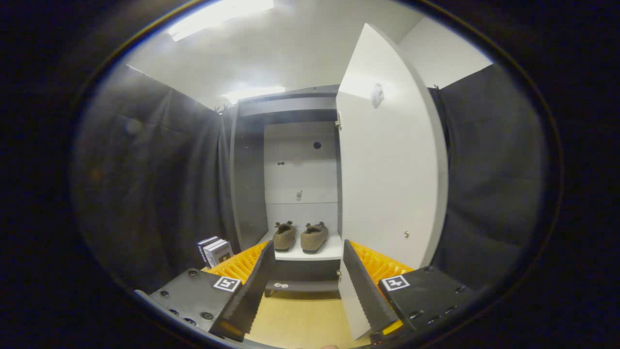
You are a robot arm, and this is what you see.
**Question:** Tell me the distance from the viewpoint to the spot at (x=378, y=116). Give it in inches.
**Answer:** 7.9 in

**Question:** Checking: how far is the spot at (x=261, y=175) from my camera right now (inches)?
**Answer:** 27.3 in

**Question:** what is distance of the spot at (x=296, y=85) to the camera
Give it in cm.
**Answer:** 96.7 cm

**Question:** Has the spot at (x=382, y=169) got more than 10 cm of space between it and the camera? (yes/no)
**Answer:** yes

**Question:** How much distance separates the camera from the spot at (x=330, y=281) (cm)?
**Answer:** 51.6 cm

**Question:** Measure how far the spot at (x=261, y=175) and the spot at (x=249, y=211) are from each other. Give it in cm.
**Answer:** 22.0 cm

